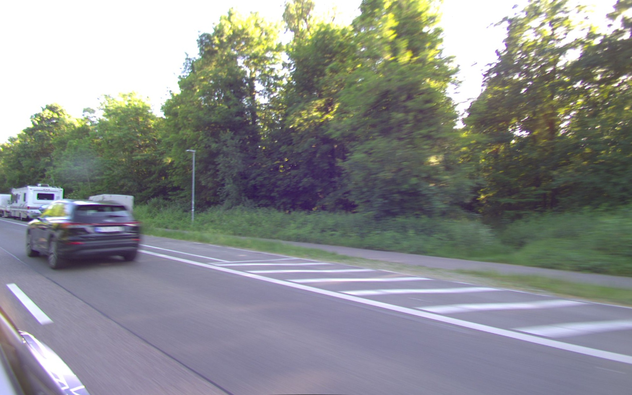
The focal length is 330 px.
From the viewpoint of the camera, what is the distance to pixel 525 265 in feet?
30.9

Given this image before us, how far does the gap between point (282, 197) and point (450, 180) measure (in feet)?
45.0

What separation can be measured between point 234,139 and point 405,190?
16.4 m

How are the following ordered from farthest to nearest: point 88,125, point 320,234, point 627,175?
point 88,125
point 627,175
point 320,234

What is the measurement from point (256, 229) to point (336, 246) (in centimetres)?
547

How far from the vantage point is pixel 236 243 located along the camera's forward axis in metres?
13.1

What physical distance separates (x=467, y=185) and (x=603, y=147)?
1117 centimetres

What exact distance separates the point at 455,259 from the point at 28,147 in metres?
70.3

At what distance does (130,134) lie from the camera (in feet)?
118

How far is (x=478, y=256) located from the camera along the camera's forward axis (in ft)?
37.1

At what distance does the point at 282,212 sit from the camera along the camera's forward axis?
21109 mm

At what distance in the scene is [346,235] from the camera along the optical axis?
47.3 ft

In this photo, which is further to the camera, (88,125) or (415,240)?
(88,125)

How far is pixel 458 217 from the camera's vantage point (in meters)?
14.4

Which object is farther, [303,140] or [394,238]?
[303,140]

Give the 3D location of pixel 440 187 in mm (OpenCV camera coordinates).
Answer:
(5453, -362, 13858)

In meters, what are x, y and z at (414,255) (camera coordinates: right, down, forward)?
(3.52, 1.96, 11.22)

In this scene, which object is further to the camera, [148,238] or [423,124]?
[423,124]

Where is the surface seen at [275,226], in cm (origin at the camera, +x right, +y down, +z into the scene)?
(-190, 160, 1768)

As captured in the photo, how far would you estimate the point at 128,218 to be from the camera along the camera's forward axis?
6.55 m

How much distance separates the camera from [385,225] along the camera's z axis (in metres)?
13.7

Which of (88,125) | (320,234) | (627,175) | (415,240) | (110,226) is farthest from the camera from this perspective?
(88,125)

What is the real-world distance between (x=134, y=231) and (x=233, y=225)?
12.7 meters
